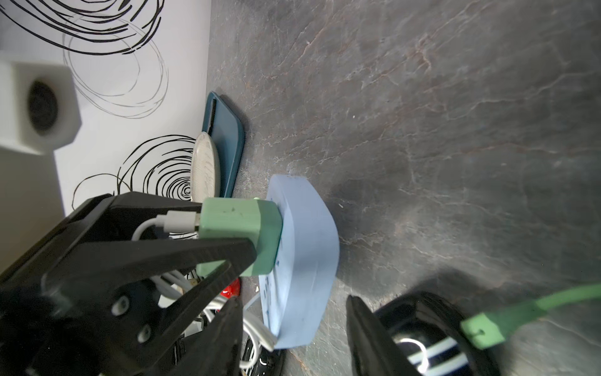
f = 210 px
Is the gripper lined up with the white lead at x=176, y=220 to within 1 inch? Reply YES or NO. NO
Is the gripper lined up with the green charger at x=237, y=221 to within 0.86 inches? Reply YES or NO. NO
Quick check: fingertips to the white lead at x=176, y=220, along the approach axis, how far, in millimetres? 34 millimetres.
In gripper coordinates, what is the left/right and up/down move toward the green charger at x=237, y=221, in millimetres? You'd move 32 millimetres to the left and 21 millimetres up.
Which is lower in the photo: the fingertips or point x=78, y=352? In the photo, point x=78, y=352 appears lower than the fingertips.
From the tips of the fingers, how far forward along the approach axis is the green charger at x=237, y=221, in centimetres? 3.2 centimetres from the fingertips.
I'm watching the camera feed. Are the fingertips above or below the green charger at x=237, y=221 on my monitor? In the photo, the fingertips are below the green charger at x=237, y=221.
